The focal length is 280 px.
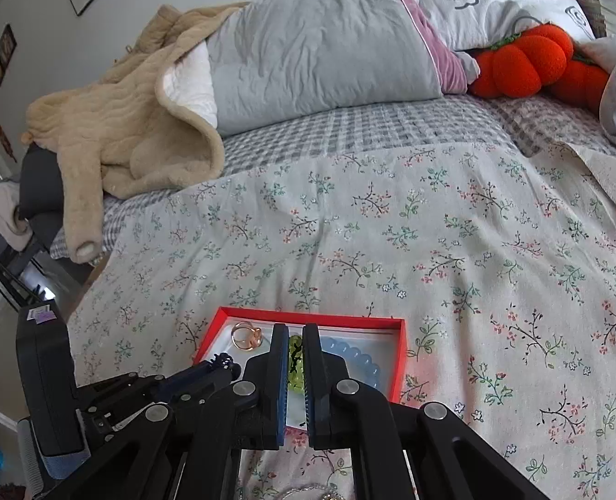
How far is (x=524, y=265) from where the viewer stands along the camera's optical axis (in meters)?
0.232

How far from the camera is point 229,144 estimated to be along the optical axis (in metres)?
0.719

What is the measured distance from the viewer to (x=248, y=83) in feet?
2.106

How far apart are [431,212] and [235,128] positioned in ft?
1.941

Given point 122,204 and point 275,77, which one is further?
point 122,204

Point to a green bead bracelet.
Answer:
(295,363)

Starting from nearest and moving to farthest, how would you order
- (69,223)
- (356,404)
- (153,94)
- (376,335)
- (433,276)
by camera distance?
(356,404)
(376,335)
(433,276)
(69,223)
(153,94)

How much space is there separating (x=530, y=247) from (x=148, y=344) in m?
0.511

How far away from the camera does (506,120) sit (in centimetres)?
45.5

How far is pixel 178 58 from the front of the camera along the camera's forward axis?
2.145ft

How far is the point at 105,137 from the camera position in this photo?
2.550 feet

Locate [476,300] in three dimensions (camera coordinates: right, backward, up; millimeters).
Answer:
(162, -235, -47)

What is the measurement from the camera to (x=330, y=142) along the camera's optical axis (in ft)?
1.647

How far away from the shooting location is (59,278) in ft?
6.833

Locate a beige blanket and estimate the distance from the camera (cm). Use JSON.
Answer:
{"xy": [120, 132], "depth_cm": 79.2}

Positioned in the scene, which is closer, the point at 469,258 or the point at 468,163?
the point at 469,258

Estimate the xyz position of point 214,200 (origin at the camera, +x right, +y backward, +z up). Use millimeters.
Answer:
(-174, -503, 93)

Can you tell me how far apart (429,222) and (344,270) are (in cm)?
13.3
